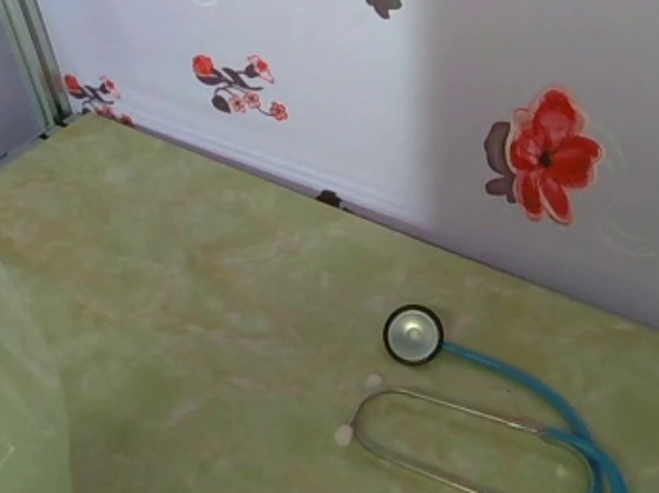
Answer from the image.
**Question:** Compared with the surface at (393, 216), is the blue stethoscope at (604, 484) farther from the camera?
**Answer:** nope

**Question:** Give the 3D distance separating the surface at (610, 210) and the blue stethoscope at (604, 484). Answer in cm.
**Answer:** 19.7 centimeters

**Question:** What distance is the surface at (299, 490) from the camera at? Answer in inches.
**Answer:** 19.8 inches

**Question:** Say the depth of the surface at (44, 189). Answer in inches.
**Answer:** 30.2 inches

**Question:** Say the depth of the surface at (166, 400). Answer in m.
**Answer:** 0.562 meters

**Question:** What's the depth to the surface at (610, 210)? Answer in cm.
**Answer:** 56.3 centimeters

